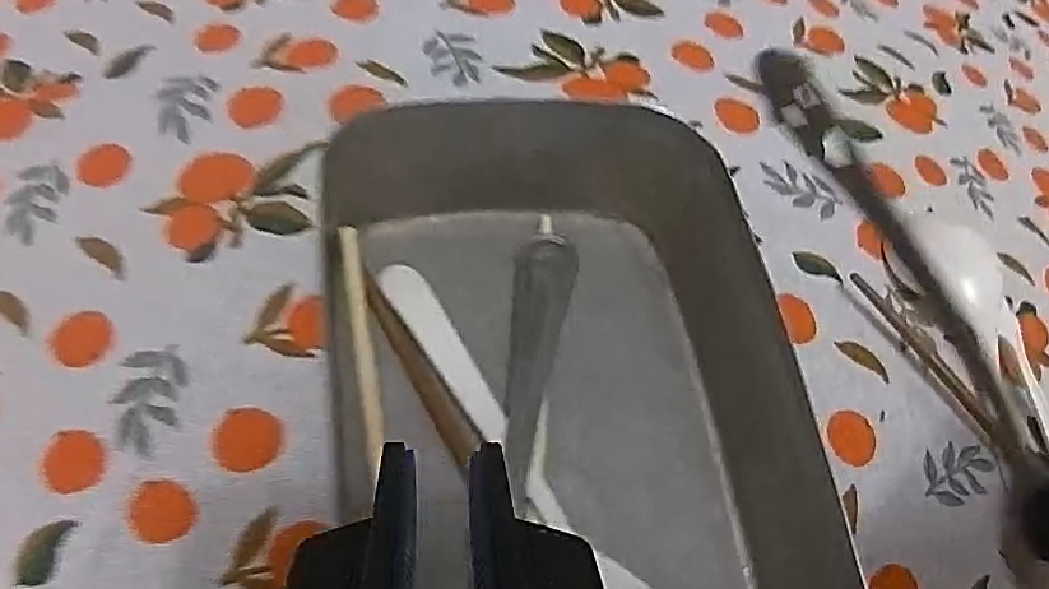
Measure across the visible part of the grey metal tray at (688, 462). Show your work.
Physical span ≈ 8.6 cm
Edge pixels: (547, 460), (757, 256)
Span in the image = √((757 − 547)² + (460 − 256)²) = 293 px
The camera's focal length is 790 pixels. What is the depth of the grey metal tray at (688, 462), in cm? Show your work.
Depth = focal length × physical span ÷ span in the image = 790 × 8.6 ÷ 293 = 23.2 cm
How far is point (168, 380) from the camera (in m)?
0.230
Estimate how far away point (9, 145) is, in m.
0.277
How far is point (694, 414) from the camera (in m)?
0.239
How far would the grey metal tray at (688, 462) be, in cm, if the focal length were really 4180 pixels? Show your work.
Depth = focal length × physical span ÷ span in the image = 4180 × 8.6 ÷ 293 = 122.7 cm
